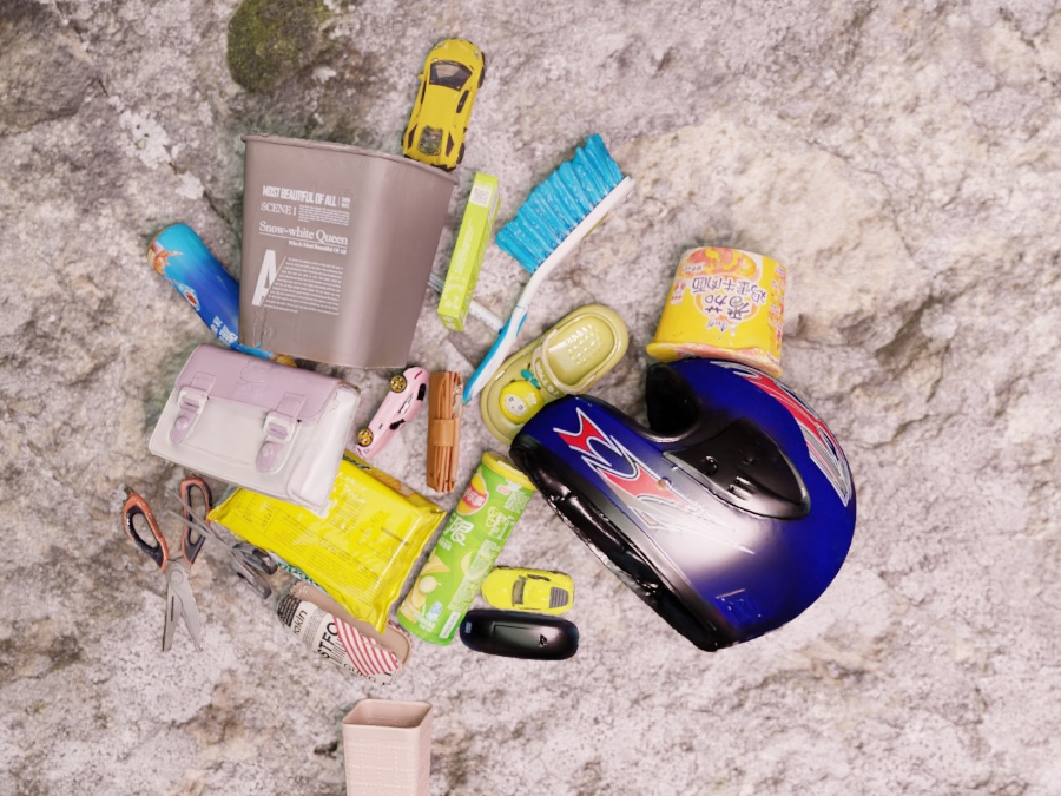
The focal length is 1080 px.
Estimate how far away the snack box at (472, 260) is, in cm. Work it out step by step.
Edge pixels: (491, 175), (446, 328)
Real size across the view ~ 17.3 cm
Apparent size = sqrt((491 - 446)**2 + (328 - 175)**2) = 159 px
Depth = focal length * real size / apparent size = 1080 * 17.3 / 159 = 117.5 cm
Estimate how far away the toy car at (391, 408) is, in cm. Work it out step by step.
Edge pixels: (422, 367), (365, 458)
Real size across the view ~ 12.2 cm
Apparent size = sqrt((422 - 365)**2 + (458 - 367)**2) = 107 px
Depth = focal length * real size / apparent size = 1080 * 12.2 / 107 = 123.1 cm
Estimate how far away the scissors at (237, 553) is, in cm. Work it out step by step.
Edge pixels: (180, 482), (280, 595)
Real size across the view ~ 17.3 cm
Apparent size = sqrt((280 - 180)**2 + (595 - 482)**2) = 151 px
Depth = focal length * real size / apparent size = 1080 * 17.3 / 151 = 123.7 cm
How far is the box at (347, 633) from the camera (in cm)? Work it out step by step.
Edge pixels: (276, 602), (403, 666)
Real size across the view ~ 16.5 cm
Apparent size = sqrt((403 - 276)**2 + (666 - 602)**2) = 142 px
Depth = focal length * real size / apparent size = 1080 * 16.5 / 142 = 125.5 cm
